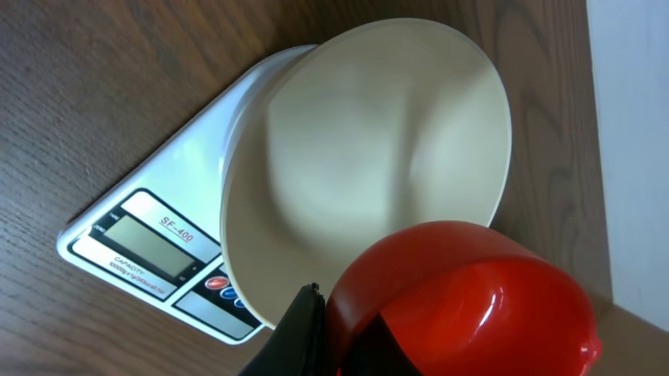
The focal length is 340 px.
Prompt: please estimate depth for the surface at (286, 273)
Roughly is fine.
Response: The depth is 20cm.

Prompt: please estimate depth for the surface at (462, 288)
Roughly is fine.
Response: The depth is 11cm.

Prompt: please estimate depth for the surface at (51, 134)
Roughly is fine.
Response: The depth is 17cm.

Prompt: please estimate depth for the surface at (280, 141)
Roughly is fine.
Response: The depth is 19cm.

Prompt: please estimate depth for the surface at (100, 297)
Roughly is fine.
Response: The depth is 22cm.

